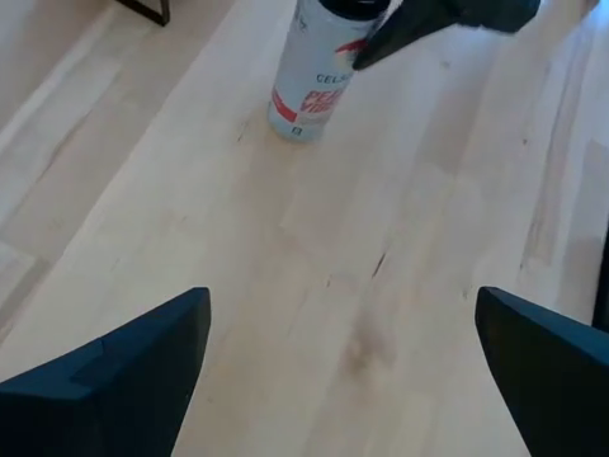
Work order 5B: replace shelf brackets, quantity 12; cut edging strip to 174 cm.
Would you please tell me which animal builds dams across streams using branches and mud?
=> Beavers build dams across streams using branches and mud.
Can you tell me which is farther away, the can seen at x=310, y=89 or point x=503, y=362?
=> can seen at x=310, y=89
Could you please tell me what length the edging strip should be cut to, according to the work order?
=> 174 cm
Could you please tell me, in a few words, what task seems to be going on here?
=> Handling a drink can
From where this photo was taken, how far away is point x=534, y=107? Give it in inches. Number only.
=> 18.7
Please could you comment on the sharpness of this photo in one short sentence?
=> The photo is somewhat soft and lacks fine detail.
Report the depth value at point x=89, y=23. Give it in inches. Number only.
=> 14.6
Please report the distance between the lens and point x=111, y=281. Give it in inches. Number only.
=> 12.5
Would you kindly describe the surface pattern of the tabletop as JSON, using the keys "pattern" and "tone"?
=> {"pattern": "wood grain with dark streaks", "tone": "light"}
